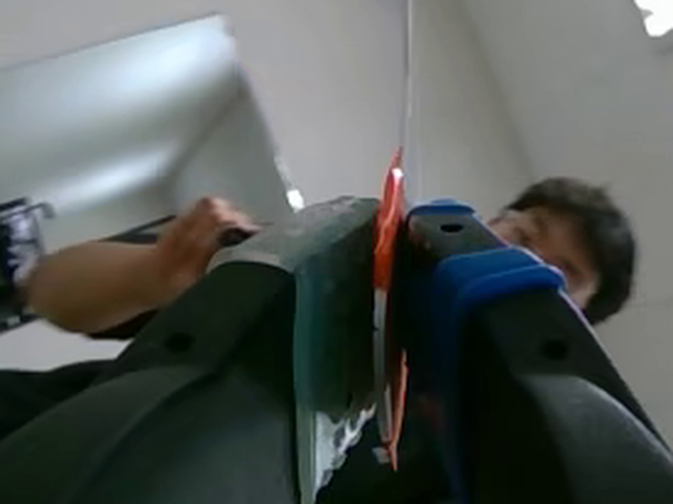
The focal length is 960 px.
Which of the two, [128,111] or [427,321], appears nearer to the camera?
[427,321]

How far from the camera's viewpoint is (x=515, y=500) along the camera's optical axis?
8.6cm

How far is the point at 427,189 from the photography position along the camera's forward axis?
2.595 metres

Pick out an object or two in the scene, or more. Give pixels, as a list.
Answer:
- person [556,243]

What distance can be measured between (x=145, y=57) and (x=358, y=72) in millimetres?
546

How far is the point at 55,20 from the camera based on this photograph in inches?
94.24

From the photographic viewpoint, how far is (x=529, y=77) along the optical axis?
248.5cm

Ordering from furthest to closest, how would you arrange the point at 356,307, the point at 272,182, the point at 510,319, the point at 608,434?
the point at 272,182 → the point at 356,307 → the point at 510,319 → the point at 608,434

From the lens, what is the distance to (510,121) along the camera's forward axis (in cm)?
266.8

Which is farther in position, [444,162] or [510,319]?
[444,162]

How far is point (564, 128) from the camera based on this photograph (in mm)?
2430

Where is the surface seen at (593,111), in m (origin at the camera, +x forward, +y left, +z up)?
(2.287, -0.631, 0.346)

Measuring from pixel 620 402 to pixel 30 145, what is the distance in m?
2.840

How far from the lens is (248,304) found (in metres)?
0.096

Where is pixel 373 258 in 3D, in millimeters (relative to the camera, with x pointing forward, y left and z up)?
(118, -5, -1)

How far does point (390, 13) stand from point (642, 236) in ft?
3.000

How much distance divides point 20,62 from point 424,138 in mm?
1016

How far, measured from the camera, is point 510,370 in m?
0.086
